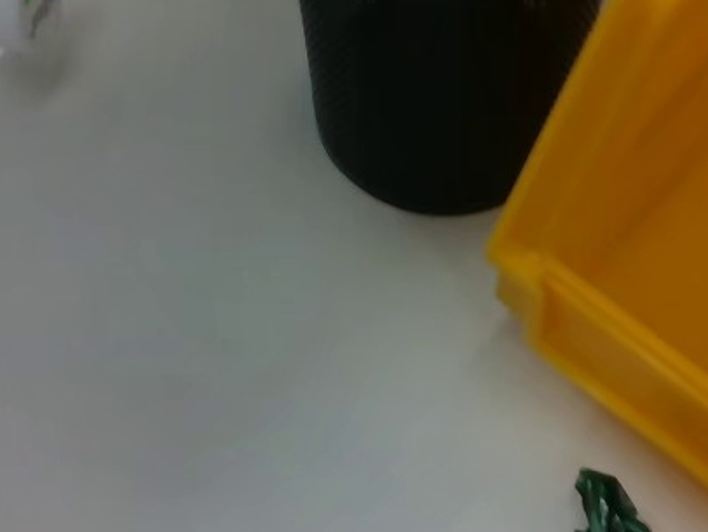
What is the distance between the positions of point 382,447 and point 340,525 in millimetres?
24

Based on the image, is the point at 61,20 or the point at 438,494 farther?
the point at 61,20

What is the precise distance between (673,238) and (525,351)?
5.6cm

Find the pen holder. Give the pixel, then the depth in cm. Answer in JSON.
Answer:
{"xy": [450, 49], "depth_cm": 24.3}

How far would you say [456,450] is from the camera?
28.1 centimetres

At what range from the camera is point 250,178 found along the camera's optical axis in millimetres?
321

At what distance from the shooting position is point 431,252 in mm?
307

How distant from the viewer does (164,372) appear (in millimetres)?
295

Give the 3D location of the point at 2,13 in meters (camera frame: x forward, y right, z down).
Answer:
(0.303, -0.096, -0.069)

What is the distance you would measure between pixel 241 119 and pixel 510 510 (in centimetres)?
14.4

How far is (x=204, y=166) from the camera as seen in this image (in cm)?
32.3

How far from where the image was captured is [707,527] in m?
0.268

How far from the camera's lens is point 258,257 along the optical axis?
309mm

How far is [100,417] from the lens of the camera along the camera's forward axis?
290mm

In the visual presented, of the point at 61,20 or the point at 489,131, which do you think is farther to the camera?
the point at 61,20

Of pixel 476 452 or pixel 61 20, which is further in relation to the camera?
pixel 61 20

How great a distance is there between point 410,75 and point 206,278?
91mm

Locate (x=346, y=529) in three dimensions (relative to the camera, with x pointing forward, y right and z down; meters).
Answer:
(0.273, -0.002, 0.069)
